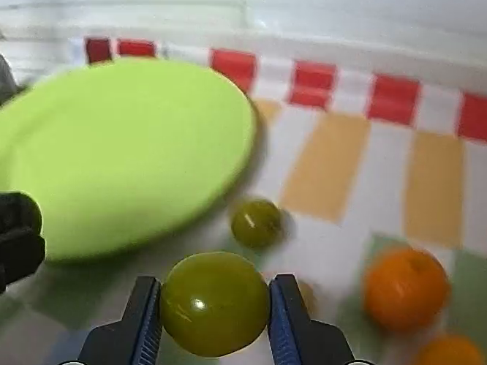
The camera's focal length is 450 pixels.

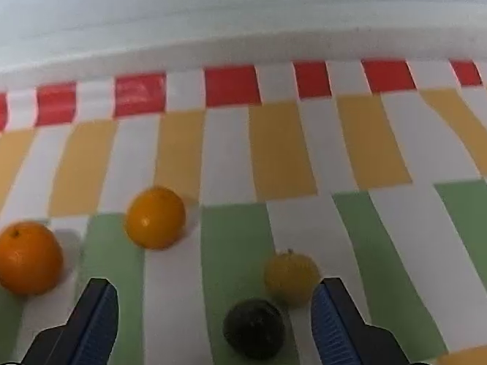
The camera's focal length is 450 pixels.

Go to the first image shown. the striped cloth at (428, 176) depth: 26.6 cm
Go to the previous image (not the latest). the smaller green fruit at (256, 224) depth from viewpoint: 22.4 cm
